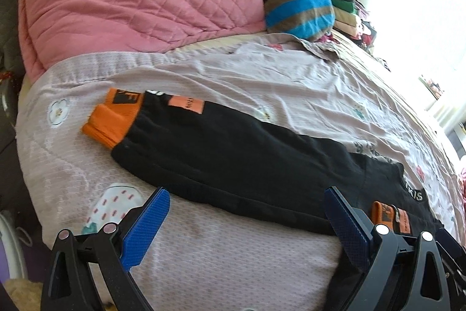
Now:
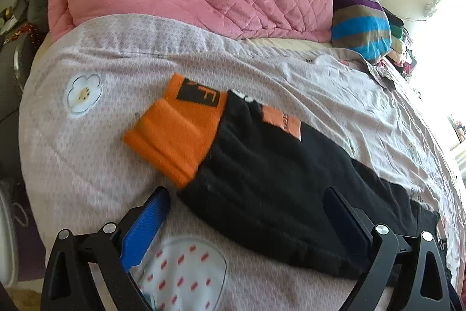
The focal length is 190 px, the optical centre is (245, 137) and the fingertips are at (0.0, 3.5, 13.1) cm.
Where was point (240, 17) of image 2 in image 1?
[164, 33]
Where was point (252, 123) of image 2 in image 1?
[161, 107]
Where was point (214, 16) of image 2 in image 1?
[141, 39]
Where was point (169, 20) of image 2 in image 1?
[105, 52]
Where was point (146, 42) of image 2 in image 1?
[93, 72]
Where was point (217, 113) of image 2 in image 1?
[136, 106]
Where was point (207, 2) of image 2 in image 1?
[134, 29]
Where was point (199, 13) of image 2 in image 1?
[128, 40]
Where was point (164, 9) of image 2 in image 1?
[102, 45]
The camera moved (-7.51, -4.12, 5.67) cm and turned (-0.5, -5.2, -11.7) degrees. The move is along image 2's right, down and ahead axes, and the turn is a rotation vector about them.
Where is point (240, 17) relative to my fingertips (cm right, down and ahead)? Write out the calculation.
In image 1: (164, 33)
Lens distortion: too large to triangulate
Depth by eye ≈ 24.5 cm
Right of the camera ≈ -0.7 cm
Down from the camera ≈ -18.2 cm
From the fingertips = (right, down, depth) - fingertips = (-0.7, -18.2, 24.5) - (0.0, 3.5, 13.1) = (-0.7, -21.7, 11.4) cm
Is that point where the fingertips would close? no
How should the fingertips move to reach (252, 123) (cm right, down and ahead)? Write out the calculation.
In image 1: (161, 107)
Lens distortion: too large to triangulate
Depth by eye ≈ 15.1 cm
Right of the camera = (x - centre x) * depth / focal length = (252 - 245) * 15.1 / 190 = 0.6 cm
Down from the camera = (y - centre y) * depth / focal length = (123 - 137) * 15.1 / 190 = -1.1 cm
From the fingertips = (right, down, depth) - fingertips = (0.6, -1.1, 15.1) - (0.0, 3.5, 13.1) = (0.6, -4.6, 2.0) cm
Is that point where the fingertips would close? no
